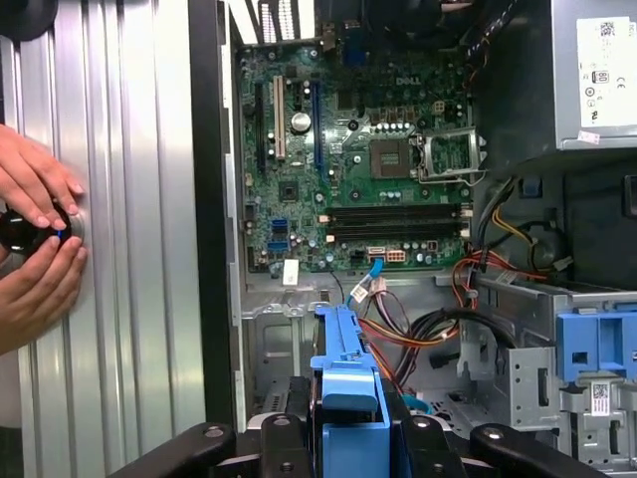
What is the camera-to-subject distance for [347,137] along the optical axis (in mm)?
424

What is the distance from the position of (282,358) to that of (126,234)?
225 mm

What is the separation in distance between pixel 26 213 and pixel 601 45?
1.696 ft

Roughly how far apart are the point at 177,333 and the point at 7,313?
0.544 feet

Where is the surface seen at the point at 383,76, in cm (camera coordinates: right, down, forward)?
(7.0, -18.1, 42.2)

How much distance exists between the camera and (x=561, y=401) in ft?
0.925

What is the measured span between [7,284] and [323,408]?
406 millimetres

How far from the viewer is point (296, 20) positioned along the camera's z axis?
1.221 feet

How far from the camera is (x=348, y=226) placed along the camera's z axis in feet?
1.376

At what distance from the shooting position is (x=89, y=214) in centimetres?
44.4

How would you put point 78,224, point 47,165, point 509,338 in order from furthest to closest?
point 78,224 > point 47,165 > point 509,338

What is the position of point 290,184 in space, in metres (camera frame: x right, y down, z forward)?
(-0.030, -0.064, 0.423)

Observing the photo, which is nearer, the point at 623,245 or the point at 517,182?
the point at 623,245

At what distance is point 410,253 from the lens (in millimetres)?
424

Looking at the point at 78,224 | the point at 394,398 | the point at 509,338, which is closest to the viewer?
the point at 394,398

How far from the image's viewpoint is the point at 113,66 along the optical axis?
440 millimetres

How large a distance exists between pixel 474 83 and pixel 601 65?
0.150 metres

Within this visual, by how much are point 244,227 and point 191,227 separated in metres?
0.070

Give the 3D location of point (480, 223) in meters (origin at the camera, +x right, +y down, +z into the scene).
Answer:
(0.174, -0.022, 0.423)

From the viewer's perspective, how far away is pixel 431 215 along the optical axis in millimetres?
420

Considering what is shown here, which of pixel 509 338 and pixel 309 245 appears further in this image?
pixel 309 245

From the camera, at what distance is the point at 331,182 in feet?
1.392

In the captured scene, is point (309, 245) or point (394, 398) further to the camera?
point (309, 245)
